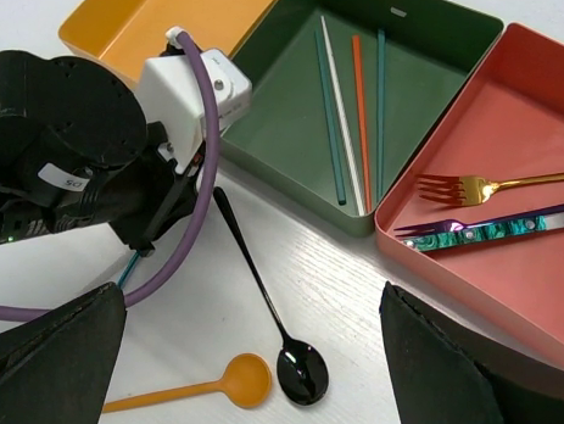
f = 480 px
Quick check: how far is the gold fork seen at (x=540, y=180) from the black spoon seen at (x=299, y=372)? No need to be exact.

About 25 cm, straight-line.

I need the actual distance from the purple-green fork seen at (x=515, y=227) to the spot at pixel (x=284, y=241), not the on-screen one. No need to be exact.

Looks like 18 cm.

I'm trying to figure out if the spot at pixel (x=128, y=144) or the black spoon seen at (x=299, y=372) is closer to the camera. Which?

Pretty sure it's the spot at pixel (x=128, y=144).

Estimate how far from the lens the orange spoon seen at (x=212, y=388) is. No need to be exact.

That's 38 cm.

